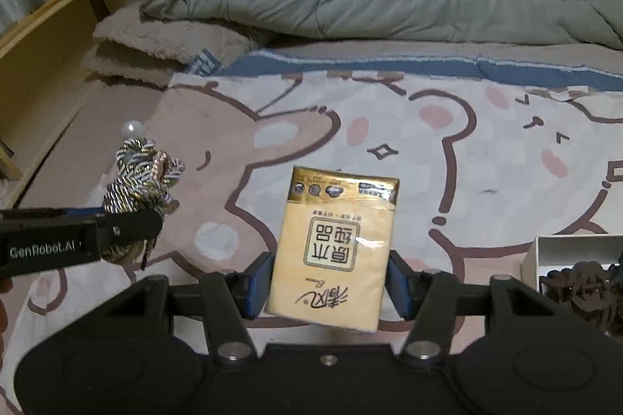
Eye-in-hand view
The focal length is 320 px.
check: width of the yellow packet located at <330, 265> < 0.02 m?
Nope.

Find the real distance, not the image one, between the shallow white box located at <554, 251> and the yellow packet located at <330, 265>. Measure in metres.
About 0.227 m.

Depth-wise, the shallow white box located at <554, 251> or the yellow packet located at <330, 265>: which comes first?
The yellow packet.

